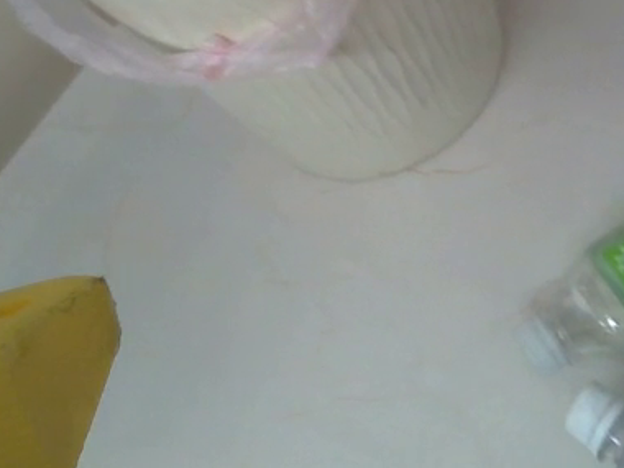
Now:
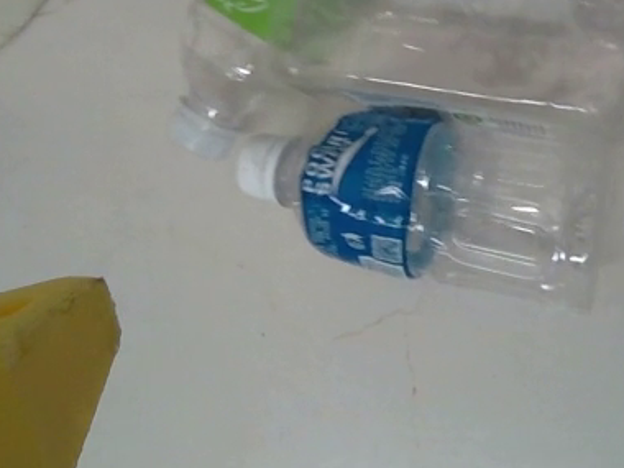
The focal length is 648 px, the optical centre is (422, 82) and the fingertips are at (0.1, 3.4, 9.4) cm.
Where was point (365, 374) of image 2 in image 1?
out of view
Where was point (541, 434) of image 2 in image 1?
out of view
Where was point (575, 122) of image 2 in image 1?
out of view
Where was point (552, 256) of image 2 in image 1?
out of view
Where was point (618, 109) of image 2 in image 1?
out of view
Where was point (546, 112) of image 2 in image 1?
out of view
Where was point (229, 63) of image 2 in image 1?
[604, 312]
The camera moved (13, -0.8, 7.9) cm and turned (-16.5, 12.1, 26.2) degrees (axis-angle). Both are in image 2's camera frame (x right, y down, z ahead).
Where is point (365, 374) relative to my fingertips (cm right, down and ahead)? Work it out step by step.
In image 1: out of view, so can't triangulate
Depth ≈ 30.1 cm
Right of the camera = (x - centre x) × depth / focal length = (365 - 422) × 30.1 / 648 = -2.6 cm
Down from the camera = (y - centre y) × depth / focal length = (374 - 82) × 30.1 / 648 = 13.6 cm
Offset = (right, down, depth) - fingertips = (-2.6, 13.6, 30.1) - (0.1, 3.4, 9.4) = (-2.7, 10.2, 20.7) cm
Between the fingers? no
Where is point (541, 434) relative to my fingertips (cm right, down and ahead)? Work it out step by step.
In image 1: out of view, so can't triangulate
Depth ≈ 27.4 cm
Right of the camera ≈ 5.1 cm
Down from the camera ≈ 15.1 cm
Offset = (right, down, depth) - fingertips = (5.1, 15.1, 27.4) - (0.1, 3.4, 9.4) = (5.0, 11.7, 18.0) cm
Between the fingers? no
